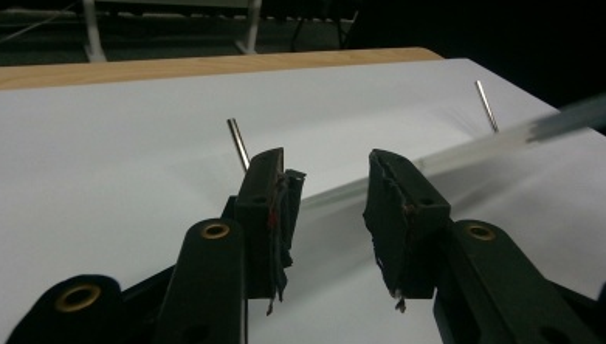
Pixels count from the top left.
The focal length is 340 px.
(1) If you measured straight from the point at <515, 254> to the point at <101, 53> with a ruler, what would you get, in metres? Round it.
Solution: 1.77
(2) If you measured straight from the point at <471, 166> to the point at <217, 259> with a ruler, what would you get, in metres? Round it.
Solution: 0.34
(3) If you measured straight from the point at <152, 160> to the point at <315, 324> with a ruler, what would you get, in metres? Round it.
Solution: 0.16
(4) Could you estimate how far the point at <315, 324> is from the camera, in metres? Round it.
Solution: 0.18
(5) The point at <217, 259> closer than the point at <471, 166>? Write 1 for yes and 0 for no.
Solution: 1
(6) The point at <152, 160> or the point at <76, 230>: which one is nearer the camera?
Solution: point at <76, 230>
